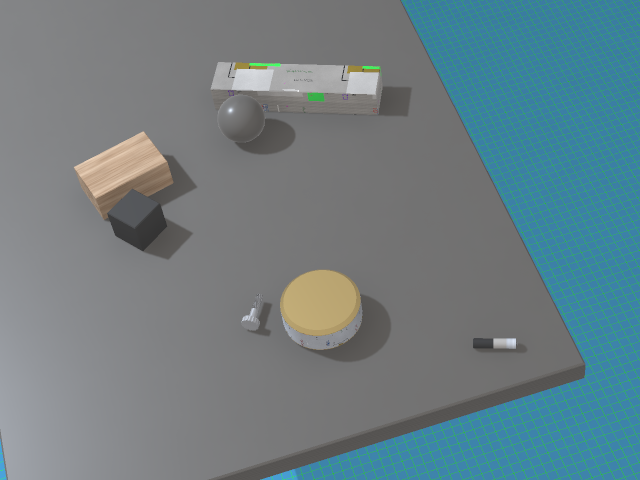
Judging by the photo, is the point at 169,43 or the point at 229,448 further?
the point at 169,43

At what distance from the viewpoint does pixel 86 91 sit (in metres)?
1.661

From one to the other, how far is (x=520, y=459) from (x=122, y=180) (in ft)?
3.246

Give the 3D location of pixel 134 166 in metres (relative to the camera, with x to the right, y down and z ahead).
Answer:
(-0.214, -0.085, 1.518)

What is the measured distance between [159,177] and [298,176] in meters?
0.161

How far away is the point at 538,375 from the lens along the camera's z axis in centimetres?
133.5

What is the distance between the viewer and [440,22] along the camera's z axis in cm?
286.7

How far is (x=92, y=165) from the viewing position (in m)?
1.526

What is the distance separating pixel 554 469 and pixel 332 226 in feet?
2.897

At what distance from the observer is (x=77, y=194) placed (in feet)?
5.100

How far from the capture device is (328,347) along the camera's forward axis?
4.509ft

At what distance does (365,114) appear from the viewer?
1582 mm

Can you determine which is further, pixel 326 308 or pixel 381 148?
pixel 381 148

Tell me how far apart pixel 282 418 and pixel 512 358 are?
243 millimetres

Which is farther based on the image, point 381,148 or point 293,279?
point 381,148

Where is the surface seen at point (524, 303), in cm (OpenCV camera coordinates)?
(21.6, 6.7, 139.1)

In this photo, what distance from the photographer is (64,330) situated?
1.434m
